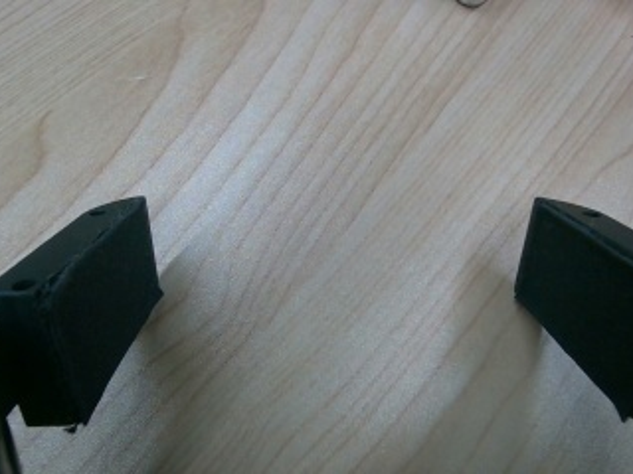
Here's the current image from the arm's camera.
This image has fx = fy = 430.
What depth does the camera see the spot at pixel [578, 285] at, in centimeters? It's 7.6 cm away.
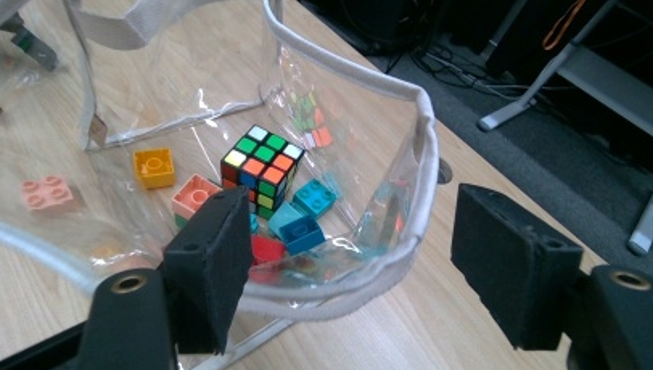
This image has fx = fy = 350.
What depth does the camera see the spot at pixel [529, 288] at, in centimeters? It's 6.9 cm away.
